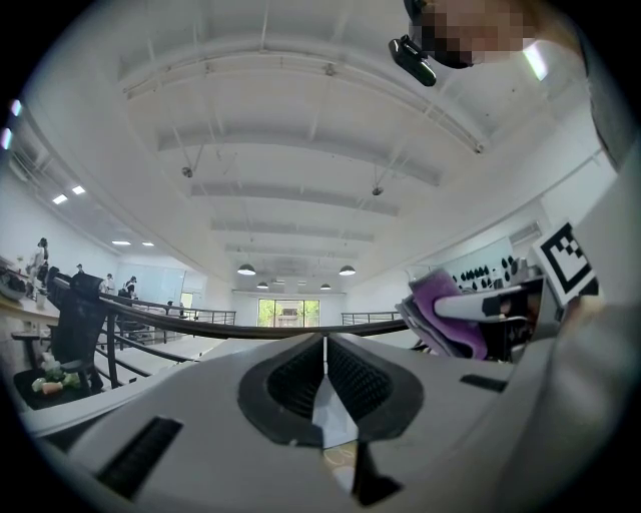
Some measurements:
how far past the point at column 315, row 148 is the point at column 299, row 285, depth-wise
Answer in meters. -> 4.89 m
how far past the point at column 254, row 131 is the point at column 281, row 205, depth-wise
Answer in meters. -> 1.79 m
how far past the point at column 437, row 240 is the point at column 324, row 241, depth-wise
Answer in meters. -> 1.84 m
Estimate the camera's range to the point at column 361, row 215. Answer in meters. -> 4.21 m
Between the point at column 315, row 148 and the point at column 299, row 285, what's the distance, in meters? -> 5.93 m
